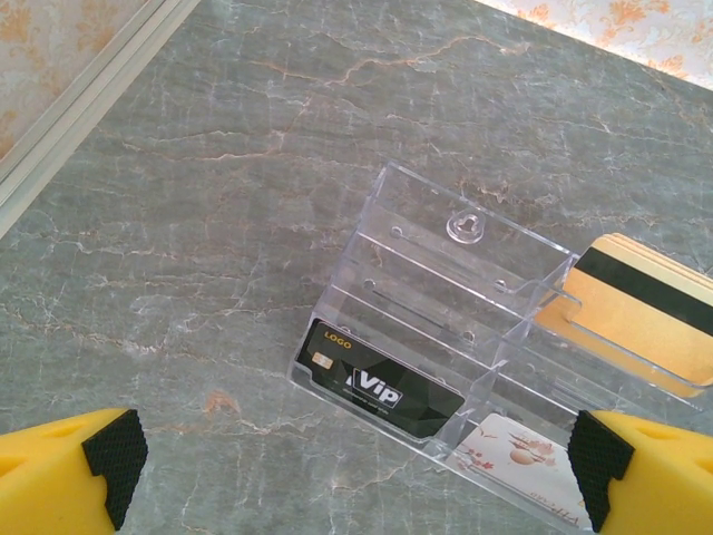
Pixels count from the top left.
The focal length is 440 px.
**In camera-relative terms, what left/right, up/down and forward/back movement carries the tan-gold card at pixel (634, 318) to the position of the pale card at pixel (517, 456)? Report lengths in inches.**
1.8 inches to the left / 3.0 inches down / 1.0 inches forward

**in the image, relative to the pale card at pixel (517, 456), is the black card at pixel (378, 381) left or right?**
left

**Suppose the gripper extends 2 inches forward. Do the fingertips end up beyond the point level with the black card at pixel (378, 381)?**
no

